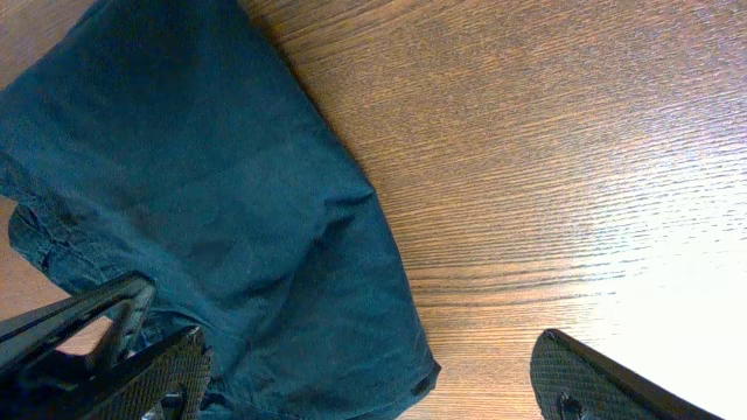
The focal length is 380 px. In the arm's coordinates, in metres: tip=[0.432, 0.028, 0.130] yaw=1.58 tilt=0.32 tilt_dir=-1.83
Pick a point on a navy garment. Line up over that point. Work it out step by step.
Navy garment: at (182, 179)
Going straight down, the gripper lands at: (444, 191)
Error right in the image ~ -0.162 m
Error up in the image ~ 0.000 m
Image right, in the arm's axes = (cos(yaw), sin(yaw)) = (cos(1.58), sin(1.58)) = (-0.009, 1.000)
Image up, in the arm's axes = (-sin(yaw), cos(yaw)) = (-1.000, -0.009)
Move = error right * image right + error up * image up = -0.162 * (-0.009, 1.000) + 0.000 * (-1.000, -0.009) = (0.001, -0.162) m
Target = tip + move = (0.432, 0.028) + (0.001, -0.162) = (0.433, -0.134) m
Length of the move = sqrt(0.001**2 + (-0.162)**2) = 0.162 m
Lined up before moving (within 0.02 m)? 0.162 >= 0.02, so no
